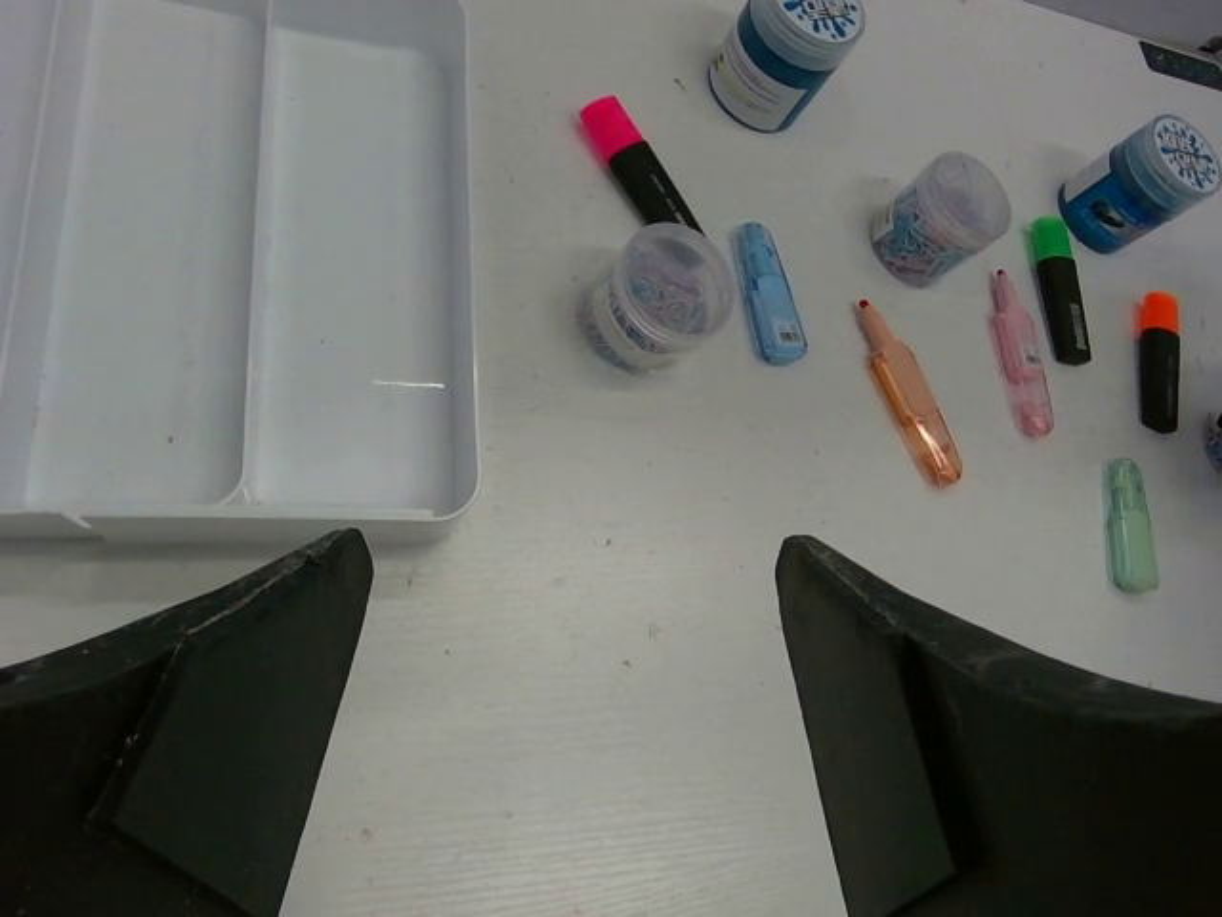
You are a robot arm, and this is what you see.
Does the blue marker seen at (783, 344) measure less than 5 centimeters from side to side? Write 1 for yes and 0 for no.
Answer:
1
how long the orange marker seen at (892, 363) is? Roughly is fine.
Answer:
About 12 centimeters
I want to know how far the pink marker seen at (1012, 323) is from the camera. Roughly is fine.
Answer:
About 47 centimeters
How far does the white divided tray seen at (239, 363) lie from the point of view of this shot? Roughly is fine.
Answer:
About 32 centimeters
I want to know how far the white divided tray seen at (239, 363) is from the blue marker seen at (783, 344). Roughly is fine.
Answer:
About 27 centimeters
